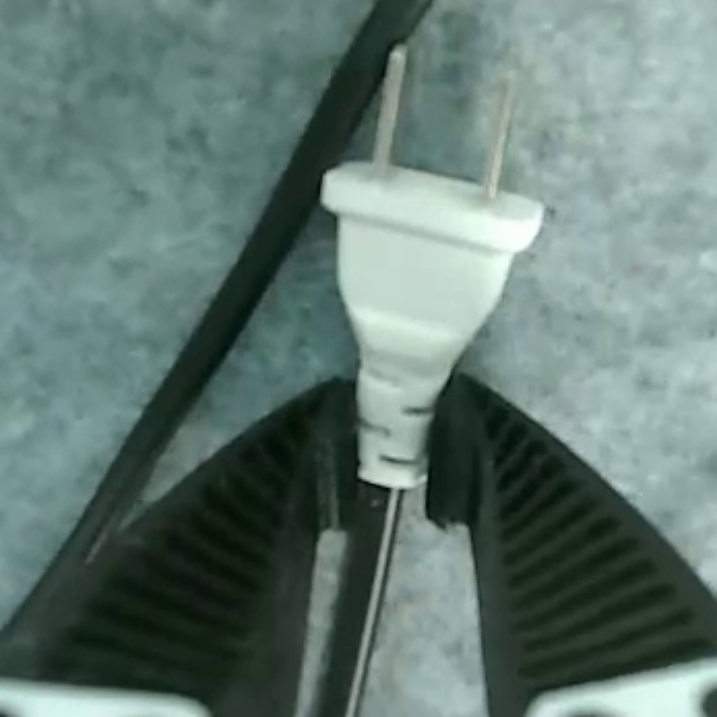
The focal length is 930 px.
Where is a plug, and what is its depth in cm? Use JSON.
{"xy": [401, 267], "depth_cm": 9.7}
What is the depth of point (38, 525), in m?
0.116
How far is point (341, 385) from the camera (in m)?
0.109
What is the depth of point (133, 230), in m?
0.109
